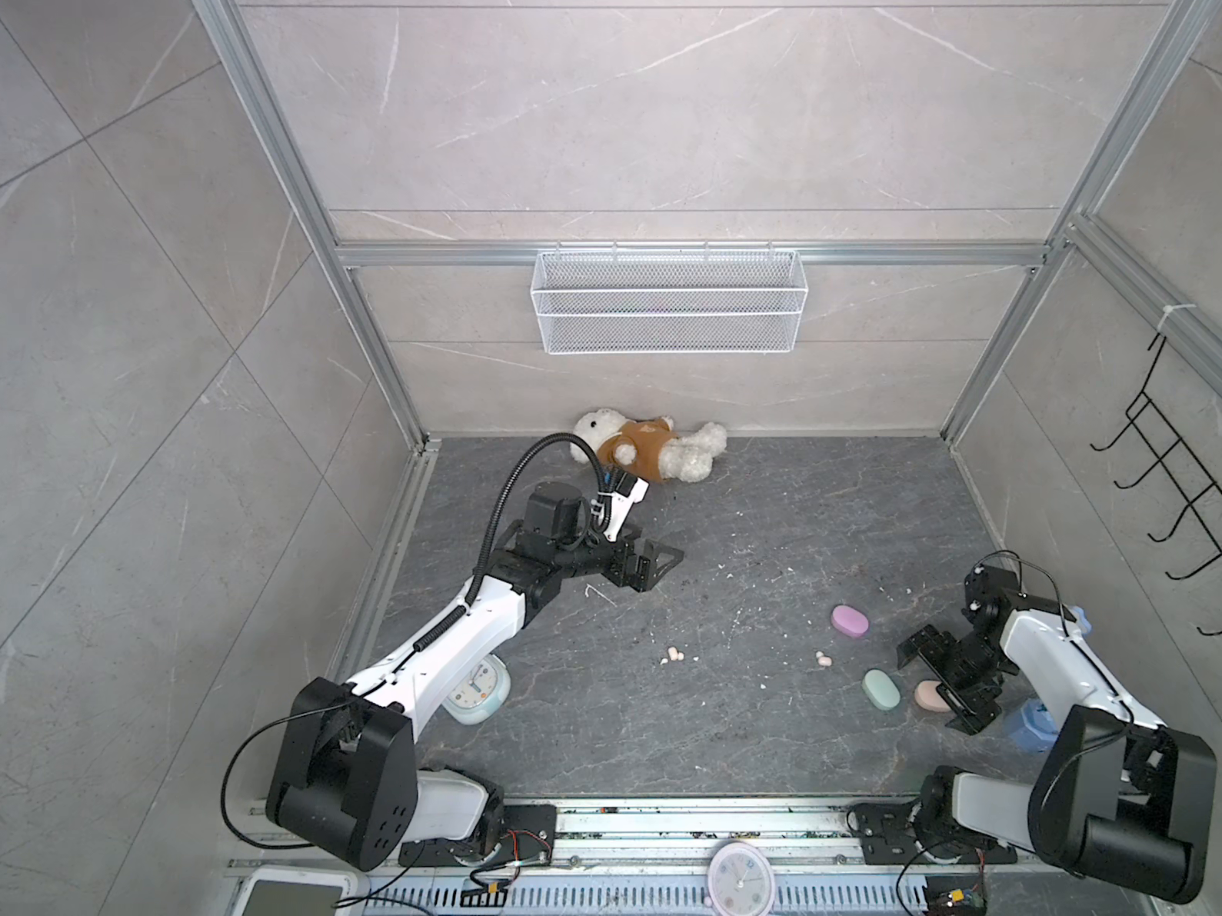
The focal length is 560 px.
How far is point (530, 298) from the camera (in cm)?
86.9
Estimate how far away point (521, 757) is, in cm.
81.5
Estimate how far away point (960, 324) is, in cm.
105.8
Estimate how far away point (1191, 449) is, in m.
0.710
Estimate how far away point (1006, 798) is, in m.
0.553
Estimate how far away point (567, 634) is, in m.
0.939
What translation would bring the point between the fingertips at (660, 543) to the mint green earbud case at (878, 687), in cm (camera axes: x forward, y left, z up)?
4.7, -33.6, -22.7
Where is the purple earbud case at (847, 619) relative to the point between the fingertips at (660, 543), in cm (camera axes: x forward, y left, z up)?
12.0, -31.2, -14.0
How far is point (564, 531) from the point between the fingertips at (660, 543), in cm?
18.9
